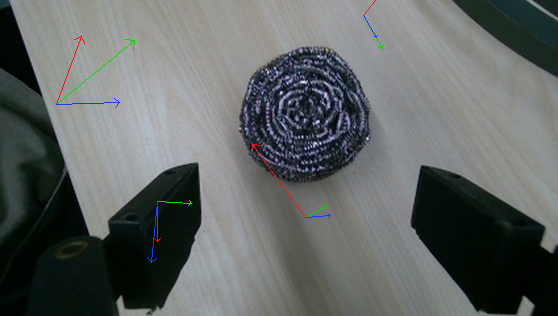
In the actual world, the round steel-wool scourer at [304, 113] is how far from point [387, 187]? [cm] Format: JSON {"value_cm": 6.7}
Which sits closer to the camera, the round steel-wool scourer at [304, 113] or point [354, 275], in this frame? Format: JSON {"value": "round steel-wool scourer at [304, 113]"}
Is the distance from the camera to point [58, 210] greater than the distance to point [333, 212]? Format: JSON {"value": true}
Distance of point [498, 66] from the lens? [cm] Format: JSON {"value_cm": 15.6}
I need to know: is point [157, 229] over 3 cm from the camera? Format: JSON {"value": true}
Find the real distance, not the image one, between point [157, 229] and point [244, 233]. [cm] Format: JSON {"value_cm": 8.7}
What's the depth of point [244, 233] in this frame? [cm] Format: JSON {"value_cm": 15.0}
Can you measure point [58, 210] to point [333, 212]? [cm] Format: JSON {"value_cm": 24.0}
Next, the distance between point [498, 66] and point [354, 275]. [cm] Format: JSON {"value_cm": 13.8}
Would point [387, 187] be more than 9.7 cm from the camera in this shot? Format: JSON {"value": true}
